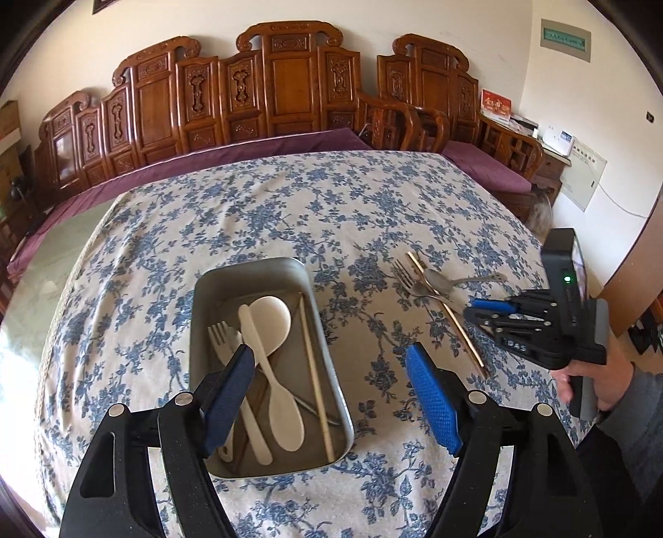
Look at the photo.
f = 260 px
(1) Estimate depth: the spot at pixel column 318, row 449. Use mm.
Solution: ~192 mm
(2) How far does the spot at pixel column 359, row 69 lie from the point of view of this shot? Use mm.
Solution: ~960 mm
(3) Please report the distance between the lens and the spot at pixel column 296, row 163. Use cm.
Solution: ~57.5 cm
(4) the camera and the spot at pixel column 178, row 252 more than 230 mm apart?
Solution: yes
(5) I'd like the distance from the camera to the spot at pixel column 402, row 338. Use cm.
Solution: ~27.1 cm
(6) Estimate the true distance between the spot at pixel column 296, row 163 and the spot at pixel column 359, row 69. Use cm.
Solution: ~91.3 cm
